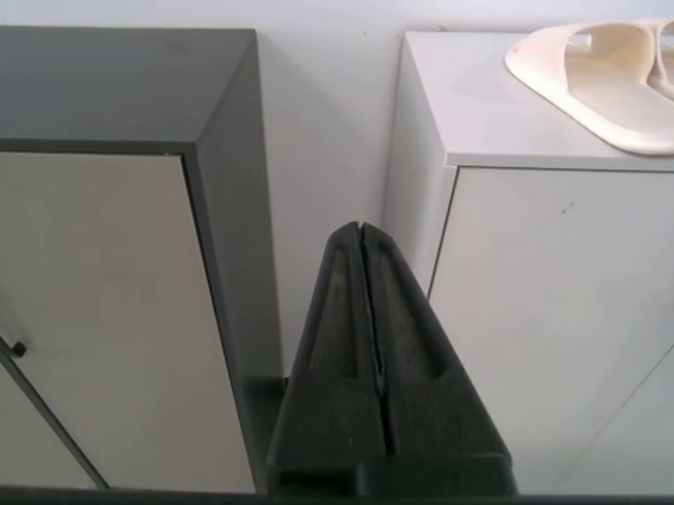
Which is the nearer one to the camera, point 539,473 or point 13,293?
point 13,293

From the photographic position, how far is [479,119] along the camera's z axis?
1.088 feet

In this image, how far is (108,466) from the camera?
24.48 inches

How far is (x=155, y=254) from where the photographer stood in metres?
0.372

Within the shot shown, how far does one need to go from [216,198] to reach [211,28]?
23.4 cm

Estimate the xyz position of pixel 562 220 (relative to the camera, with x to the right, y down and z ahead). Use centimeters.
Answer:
(16.0, -2.2, 33.1)

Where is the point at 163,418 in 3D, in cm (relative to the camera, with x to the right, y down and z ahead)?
(-20.7, 19.9, 53.8)

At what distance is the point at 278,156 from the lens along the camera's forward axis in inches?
23.37

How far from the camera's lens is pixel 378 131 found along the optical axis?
568 millimetres

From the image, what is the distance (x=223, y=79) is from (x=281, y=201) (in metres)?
0.262

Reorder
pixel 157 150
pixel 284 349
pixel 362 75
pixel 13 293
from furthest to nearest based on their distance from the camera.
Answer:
1. pixel 284 349
2. pixel 362 75
3. pixel 13 293
4. pixel 157 150

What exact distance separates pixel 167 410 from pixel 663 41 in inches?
23.79

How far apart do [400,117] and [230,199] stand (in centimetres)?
20.8

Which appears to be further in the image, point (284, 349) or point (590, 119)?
point (284, 349)

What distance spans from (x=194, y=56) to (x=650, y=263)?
0.424 m

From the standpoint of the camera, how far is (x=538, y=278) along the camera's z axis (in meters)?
0.370

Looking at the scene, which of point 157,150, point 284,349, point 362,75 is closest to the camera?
point 157,150

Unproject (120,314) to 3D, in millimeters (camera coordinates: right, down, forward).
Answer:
(-202, 58, 420)

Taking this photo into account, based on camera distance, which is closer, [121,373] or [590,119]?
[590,119]

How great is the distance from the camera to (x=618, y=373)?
0.462 metres

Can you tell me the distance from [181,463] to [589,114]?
61.4cm

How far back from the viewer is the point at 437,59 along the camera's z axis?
0.422 meters

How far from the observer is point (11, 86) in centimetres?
37.3
